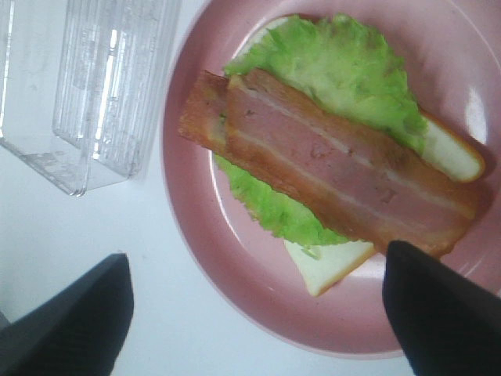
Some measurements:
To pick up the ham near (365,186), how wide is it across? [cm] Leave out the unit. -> 4.7
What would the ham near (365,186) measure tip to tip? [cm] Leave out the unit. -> 15.4
